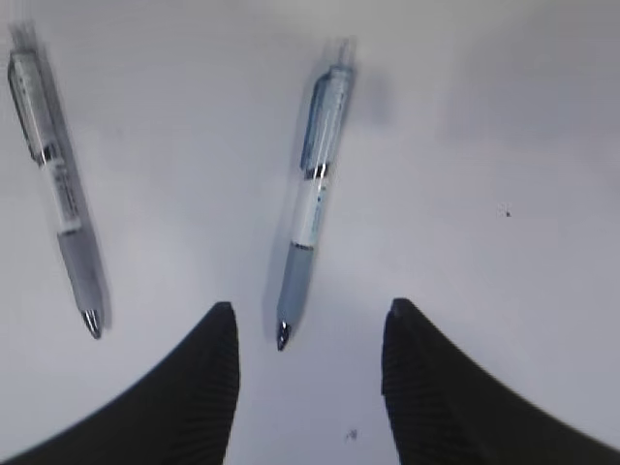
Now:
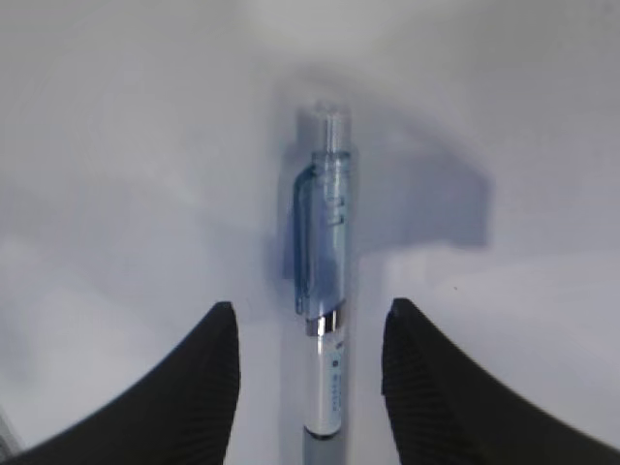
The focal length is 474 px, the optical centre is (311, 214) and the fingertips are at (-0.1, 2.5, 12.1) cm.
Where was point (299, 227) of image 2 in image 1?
[313, 110]
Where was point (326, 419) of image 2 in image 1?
[306, 235]
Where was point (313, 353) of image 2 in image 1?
[306, 190]
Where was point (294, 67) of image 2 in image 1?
out of view
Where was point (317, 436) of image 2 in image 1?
[298, 245]
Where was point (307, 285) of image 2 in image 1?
[310, 150]
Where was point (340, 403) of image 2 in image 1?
[317, 227]
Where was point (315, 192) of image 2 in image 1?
[328, 87]
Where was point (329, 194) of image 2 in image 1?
[337, 90]
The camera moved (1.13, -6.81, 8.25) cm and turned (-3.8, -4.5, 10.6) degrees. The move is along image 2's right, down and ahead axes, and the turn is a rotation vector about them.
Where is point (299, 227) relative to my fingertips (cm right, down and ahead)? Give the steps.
Same point in image 1: (313, 110)
Lens distortion: small
With the camera's turn undone = (313, 110) rotated by (3.8, 4.5, -10.6) degrees = (328, 74)
Disparity in y = 74 − 227 = -153 px
Pixels from centre = 74 − 214 = -140 px
Depth = (focal length × move down − pixels from centre × move ahead) / disparity = (474 × (-6.81) − (-140) × 8.25) / (-153) = (-3227.94 − (-1155)) / (-153) = -2072.94 / (-153) = 13.5 cm
Right of the camera = (x − centre x) × depth / focal length = (299 − 311) × 13.5 / 474 = -0.3 cm
Down from the camera = (y − centre y) × depth / focal length = (227 − 214) × 13.5 / 474 = 0.4 cm
Offset = (right, down, depth) − fingertips = (-0.3, 0.4, 13.5) − (-0.1, 2.5, 12.1) = (-0.2, -2.1, 1.4) cm
Between the fingers? no
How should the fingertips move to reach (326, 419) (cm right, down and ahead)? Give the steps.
Same point in image 1: (306, 235)
Lens distortion: small
With the camera's turn undone = (306, 235) rotated by (3.8, 4.5, -10.6) degrees = (344, 201)
Disparity in y = 201 − 419 = -218 px
Pixels from centre = 201 − 214 = -13 px
Depth = (focal length × move down − pixels from centre × move ahead) / disparity = (474 × (-6.81) − (-13) × 8.25) / (-218) = (-3227.94 − (-107.25)) / (-218) = -3120.69 / (-218) = 14.3 cm
Right of the camera = (x − centre x) × depth / focal length = (326 − 311) × 14.3 / 474 = 0.5 cm
Down from the camera = (y − centre y) × depth / focal length = (419 − 214) × 14.3 / 474 = 6.2 cm
Offset = (right, down, depth) − fingertips = (0.5, 6.2, 14.3) − (-0.1, 2.5, 12.1) = (0.6, 3.7, 2.2) cm
Between the fingers? no
